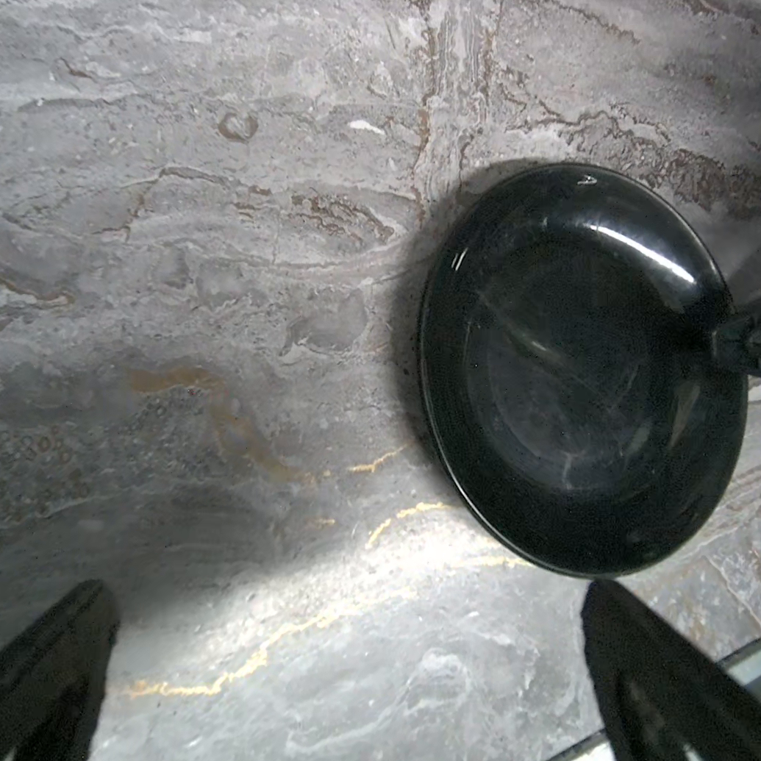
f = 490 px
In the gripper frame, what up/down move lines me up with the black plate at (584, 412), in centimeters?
3.4 cm down

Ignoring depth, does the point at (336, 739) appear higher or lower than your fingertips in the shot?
Lower

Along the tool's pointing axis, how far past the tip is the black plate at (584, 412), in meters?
About 0.108 m

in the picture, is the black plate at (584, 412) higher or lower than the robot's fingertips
Higher

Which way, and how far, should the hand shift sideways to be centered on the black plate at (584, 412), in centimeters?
10.0 cm right

